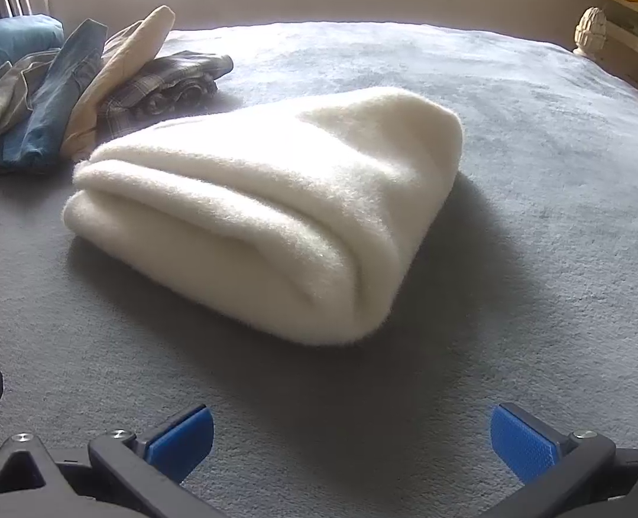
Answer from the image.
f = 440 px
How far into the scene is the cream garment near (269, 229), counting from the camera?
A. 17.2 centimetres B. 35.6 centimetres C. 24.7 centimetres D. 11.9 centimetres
C.

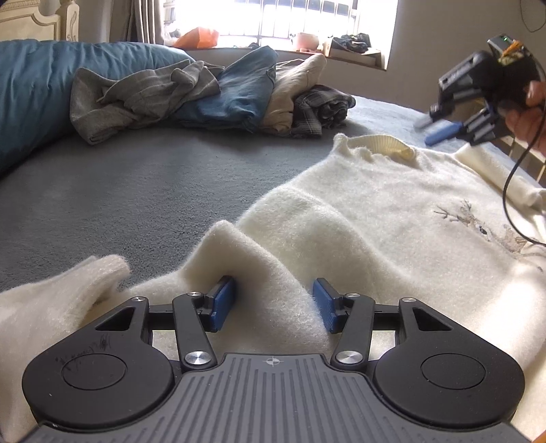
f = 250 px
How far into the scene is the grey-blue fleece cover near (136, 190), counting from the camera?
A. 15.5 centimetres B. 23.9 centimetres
B.

